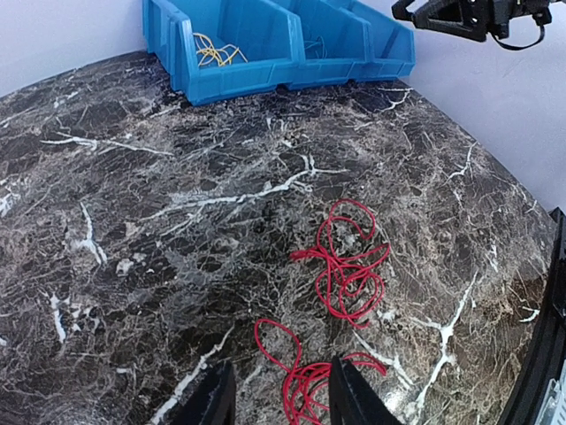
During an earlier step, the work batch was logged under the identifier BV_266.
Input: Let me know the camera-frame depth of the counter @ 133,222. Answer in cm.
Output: 24.4
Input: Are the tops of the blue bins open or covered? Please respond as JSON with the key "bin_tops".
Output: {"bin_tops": "open"}
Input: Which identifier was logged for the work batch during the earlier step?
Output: The identifier was BV_266.
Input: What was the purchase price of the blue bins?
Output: The purchase price cannot be determined from the photo.
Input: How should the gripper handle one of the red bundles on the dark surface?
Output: It should grasp the bundle gently near its gathered middle and lift slowly so that the loose loops do not snag or tangle.
